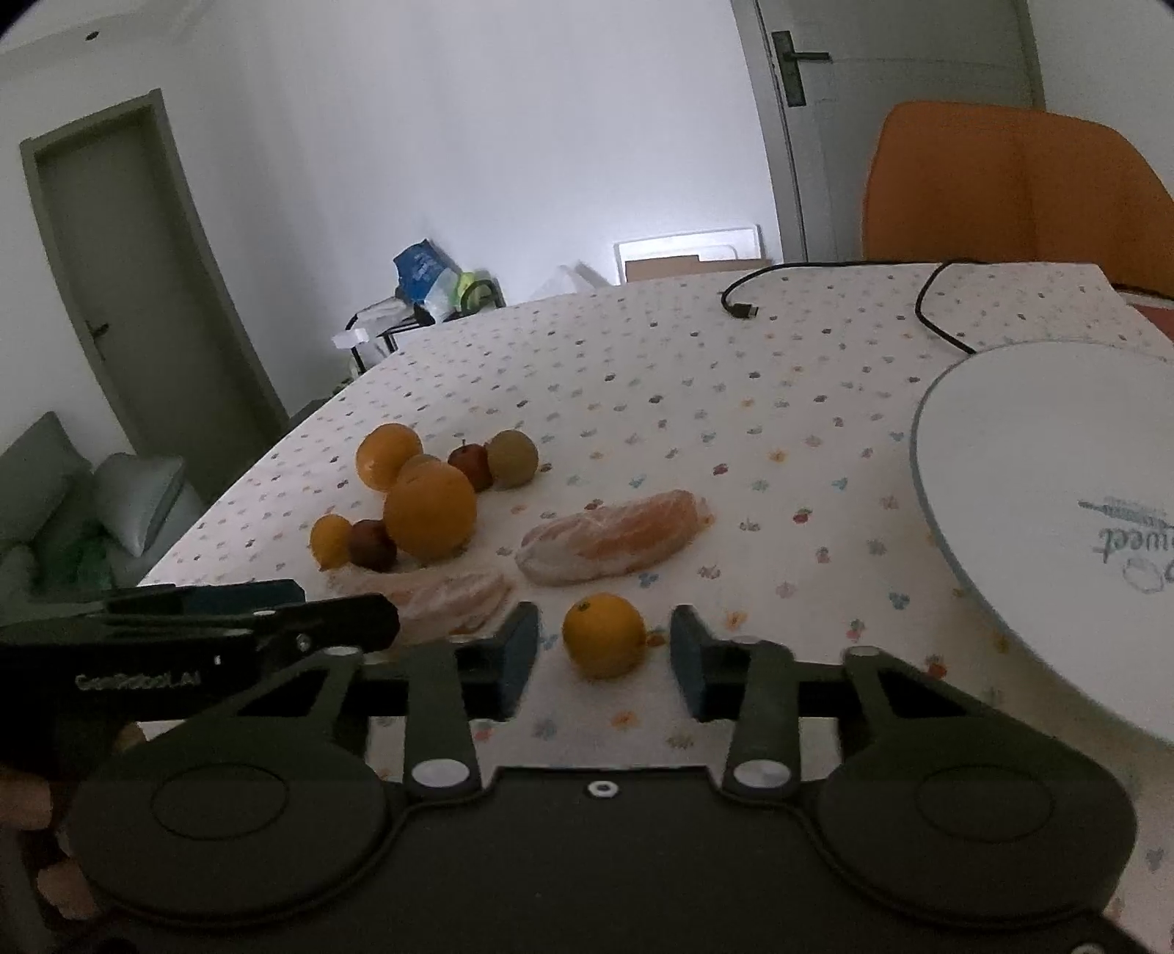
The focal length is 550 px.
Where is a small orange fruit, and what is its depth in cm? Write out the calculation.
Pixel: (605, 634)
Endpoints: (587, 597), (623, 674)
Span in pixels = √((623 − 587)² + (674 − 597)²) = 85 px
Actual span ≈ 2.6 cm
Depth = focal length × actual span / span in pixels = 550 × 2.6 / 85 = 16.8 cm
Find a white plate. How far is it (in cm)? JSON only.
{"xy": [1045, 445], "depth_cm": 16.7}
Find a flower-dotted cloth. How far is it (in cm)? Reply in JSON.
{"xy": [780, 415], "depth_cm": 25.2}
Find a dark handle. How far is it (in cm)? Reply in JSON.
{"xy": [784, 44], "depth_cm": 106.1}
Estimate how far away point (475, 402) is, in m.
0.36
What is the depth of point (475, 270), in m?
1.83
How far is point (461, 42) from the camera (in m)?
1.29
